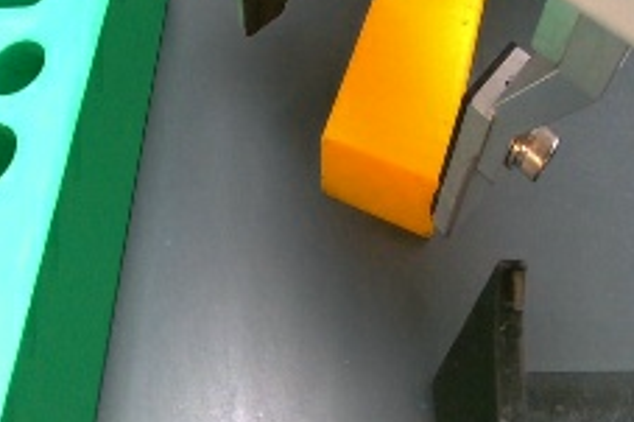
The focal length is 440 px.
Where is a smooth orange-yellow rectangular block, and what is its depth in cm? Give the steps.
Location: (392, 121)
Edge pixels: (353, 55), (465, 81)
Span in the image = √((465 - 353)² + (81 - 55)²) = 115 px
Physical span ≈ 4.7 cm
Distance = focal length · physical span / span in the image = 440 · 4.7 / 115 = 18.0 cm
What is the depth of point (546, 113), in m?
0.100
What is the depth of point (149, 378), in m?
0.163
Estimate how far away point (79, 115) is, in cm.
15.5
